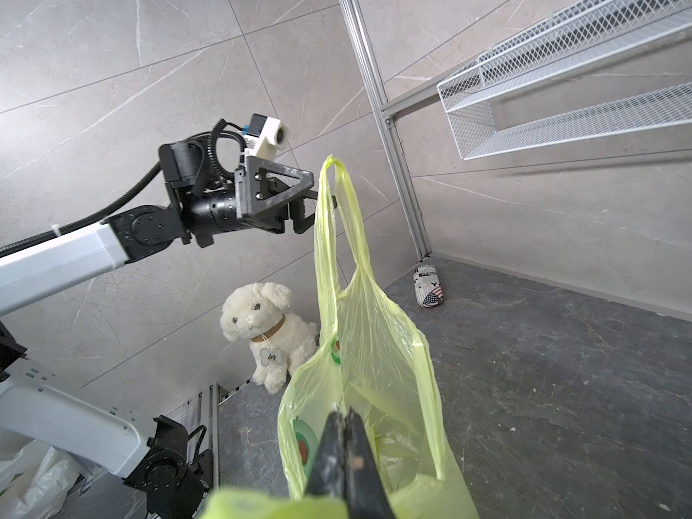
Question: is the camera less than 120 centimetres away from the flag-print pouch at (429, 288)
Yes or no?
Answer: Yes

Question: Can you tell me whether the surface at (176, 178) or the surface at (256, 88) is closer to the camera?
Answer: Closer: the surface at (176, 178)

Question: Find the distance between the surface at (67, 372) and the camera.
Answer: Approximately 64.0 centimetres.

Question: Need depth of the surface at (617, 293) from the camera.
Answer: Close to 50.6 centimetres.

